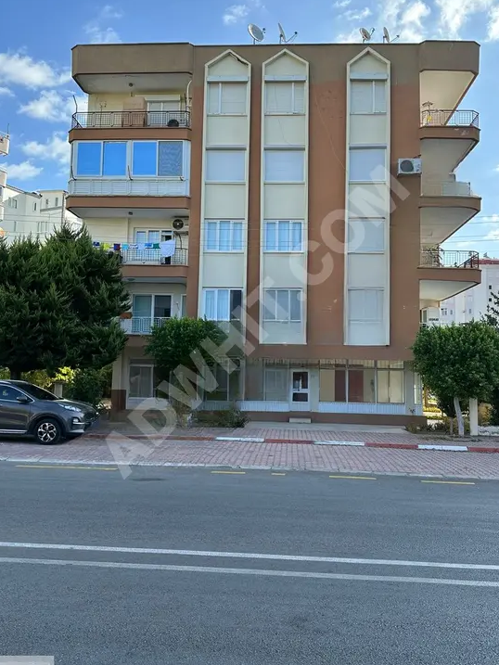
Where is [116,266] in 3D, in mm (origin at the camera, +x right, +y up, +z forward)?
(-4980, 2471, 20674)

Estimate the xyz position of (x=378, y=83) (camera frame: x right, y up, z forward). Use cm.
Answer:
(562, 1079, 2358)

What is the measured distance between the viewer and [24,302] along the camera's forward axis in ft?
59.1

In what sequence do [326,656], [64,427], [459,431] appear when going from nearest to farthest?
[326,656] → [64,427] → [459,431]

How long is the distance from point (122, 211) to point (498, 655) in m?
22.8

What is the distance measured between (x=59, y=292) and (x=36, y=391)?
13.3 feet

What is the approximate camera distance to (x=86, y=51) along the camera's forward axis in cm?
2425

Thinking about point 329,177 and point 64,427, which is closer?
point 64,427

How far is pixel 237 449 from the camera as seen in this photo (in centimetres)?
1524

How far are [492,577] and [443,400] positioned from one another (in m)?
15.5

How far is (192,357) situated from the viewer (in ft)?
67.6

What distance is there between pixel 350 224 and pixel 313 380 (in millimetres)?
6816

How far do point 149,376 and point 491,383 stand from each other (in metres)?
14.0

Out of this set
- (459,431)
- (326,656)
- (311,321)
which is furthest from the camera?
(311,321)

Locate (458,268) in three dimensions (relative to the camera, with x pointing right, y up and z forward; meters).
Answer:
(8.58, 2.63, 22.39)

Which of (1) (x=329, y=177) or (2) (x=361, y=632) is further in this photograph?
(1) (x=329, y=177)

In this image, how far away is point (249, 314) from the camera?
915 inches

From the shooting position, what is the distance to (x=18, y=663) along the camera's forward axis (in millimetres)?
3568

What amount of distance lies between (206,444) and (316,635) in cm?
1237

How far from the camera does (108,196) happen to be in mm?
23528

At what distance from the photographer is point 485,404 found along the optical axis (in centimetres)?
2239

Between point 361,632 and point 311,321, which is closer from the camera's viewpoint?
point 361,632

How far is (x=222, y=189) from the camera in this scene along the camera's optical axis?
23.9 m
